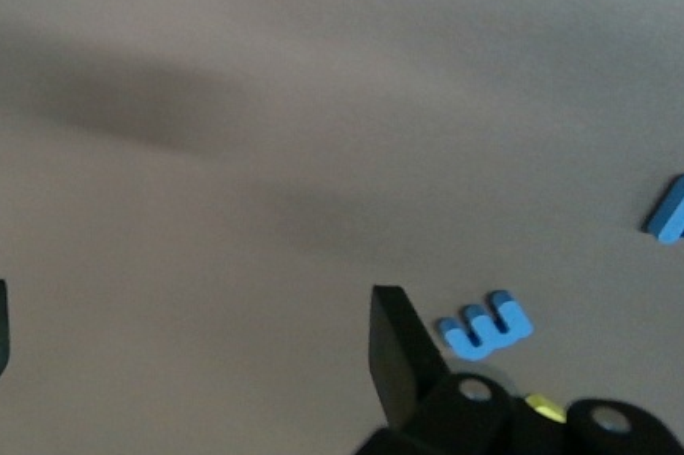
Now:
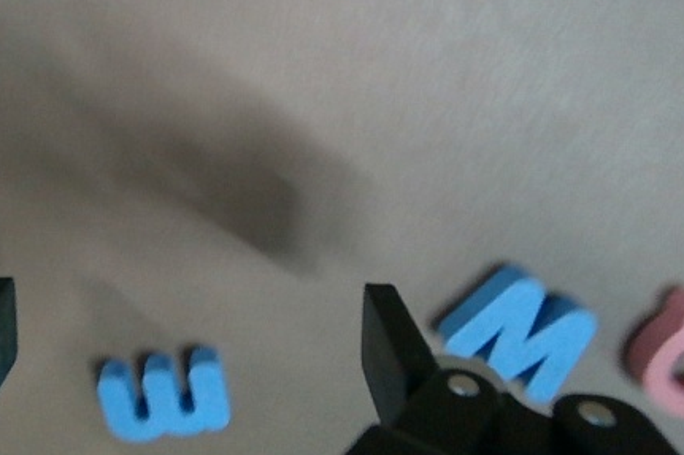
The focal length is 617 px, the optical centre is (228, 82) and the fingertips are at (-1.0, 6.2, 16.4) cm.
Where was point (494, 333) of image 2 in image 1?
out of view
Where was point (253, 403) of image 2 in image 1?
[541, 313]
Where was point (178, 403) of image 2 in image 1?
[497, 328]
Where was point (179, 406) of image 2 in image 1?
[498, 330]
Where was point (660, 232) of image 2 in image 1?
out of view
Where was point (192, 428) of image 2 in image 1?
[511, 340]
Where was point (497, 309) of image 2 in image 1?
out of view
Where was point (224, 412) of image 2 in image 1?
[527, 325]
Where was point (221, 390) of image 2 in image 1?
[521, 312]
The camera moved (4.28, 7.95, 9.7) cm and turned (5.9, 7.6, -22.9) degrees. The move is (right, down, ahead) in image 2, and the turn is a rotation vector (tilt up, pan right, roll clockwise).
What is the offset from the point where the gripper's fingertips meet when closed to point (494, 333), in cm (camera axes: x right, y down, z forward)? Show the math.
Same point in image 1: out of view, so can't triangulate
Depth ≈ 17.5 cm
Right of the camera = (x − centre x) × depth / focal length = (494 − 228) × 17.5 / 617 = 7.5 cm
Down from the camera = (y − centre y) × depth / focal length = (333 − 82) × 17.5 / 617 = 7.1 cm
Offset = (right, down, depth) − fingertips = (7.5, 7.1, 17.5) − (-1.0, 6.2, 16.4) = (8.5, 0.9, 1.1) cm
Between the fingers? no
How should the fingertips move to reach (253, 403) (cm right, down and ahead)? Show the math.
Same point in image 1: (541, 313)
Lens distortion: small
With the camera's turn undone = (541, 313) rotated by (-5.9, -7.6, 22.9) degrees = (335, 465)
Disparity in x = 335 − 253 = 82 px
Pixels from centre = 335 − 228 = 107 px
Depth = (focal length × move right − pixels from centre × move ahead) / disparity = (617 × 4.28 − 107 × 9.7) / 82 = (2640.76 − 1037.9) / 82 = 1602.86 / 82 = 19.5 cm
Right of the camera = (x − centre x) × depth / focal length = (253 − 228) × 19.5 / 617 = 0.8 cm
Down from the camera = (y − centre y) × depth / focal length = (403 − 82) × 19.5 / 617 = 10.1 cm
Offset = (right, down, depth) − fingertips = (0.8, 10.1, 19.5) − (-1.0, 6.2, 16.4) = (1.8, 3.9, 3.1) cm
Between the fingers? no
